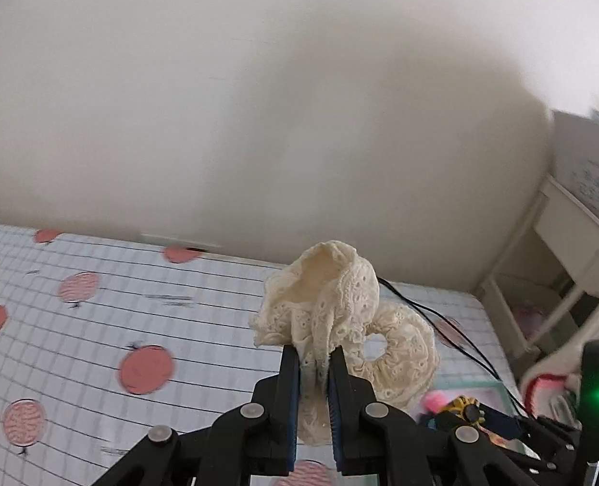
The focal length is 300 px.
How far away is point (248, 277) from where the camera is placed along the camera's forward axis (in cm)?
42.5

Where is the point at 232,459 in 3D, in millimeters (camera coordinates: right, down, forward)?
(-16, 48, 52)

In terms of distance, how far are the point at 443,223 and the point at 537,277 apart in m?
0.364

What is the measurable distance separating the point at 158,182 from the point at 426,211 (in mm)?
470

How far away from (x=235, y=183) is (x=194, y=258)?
13.5cm

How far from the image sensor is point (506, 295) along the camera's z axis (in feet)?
1.914

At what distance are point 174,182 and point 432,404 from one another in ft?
1.638

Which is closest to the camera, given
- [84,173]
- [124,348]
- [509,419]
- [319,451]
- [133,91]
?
[509,419]

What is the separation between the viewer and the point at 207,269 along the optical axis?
418 millimetres

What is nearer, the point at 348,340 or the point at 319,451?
the point at 348,340

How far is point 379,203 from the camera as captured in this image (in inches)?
19.45

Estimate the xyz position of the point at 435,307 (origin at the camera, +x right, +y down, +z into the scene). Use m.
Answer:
(0.233, 0.105, 0.458)

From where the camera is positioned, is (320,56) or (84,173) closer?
(320,56)

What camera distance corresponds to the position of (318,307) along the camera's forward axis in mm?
112

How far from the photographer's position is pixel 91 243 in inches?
15.84

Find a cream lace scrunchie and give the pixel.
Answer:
(339, 314)

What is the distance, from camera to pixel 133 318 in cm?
32.3

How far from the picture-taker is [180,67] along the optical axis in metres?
0.348
